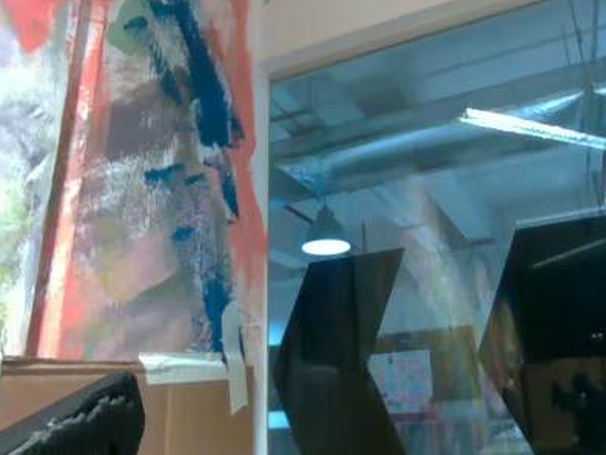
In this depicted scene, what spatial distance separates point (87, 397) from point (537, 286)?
839 millimetres

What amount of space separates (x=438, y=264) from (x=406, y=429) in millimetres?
297

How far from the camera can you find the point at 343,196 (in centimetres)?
104.1

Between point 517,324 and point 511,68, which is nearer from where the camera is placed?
point 517,324

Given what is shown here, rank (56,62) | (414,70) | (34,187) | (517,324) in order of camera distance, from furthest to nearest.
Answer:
1. (414,70)
2. (517,324)
3. (56,62)
4. (34,187)

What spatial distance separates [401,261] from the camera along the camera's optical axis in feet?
3.09

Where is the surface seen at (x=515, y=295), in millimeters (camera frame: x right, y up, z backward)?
(367, -117, -820)

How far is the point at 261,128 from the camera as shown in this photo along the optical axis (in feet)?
3.85

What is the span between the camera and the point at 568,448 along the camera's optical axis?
0.73 m

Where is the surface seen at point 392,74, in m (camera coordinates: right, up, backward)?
(0.196, 0.331, -1.067)

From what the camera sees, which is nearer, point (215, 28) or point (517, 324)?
point (517, 324)

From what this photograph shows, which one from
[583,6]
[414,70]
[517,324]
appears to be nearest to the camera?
[517,324]

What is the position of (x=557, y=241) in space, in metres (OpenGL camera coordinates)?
(0.436, -0.024, -0.805)

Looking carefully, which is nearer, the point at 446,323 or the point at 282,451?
the point at 446,323

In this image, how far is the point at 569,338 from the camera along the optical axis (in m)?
0.76

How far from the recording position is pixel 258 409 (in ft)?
3.18

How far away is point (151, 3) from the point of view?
3.044 feet

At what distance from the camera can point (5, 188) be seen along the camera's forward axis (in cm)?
64.7

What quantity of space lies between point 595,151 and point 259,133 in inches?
27.73

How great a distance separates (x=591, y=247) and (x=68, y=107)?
2.712 ft

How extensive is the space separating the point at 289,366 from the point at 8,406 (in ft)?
1.68

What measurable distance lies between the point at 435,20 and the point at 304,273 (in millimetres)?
601

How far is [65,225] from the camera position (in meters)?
0.70
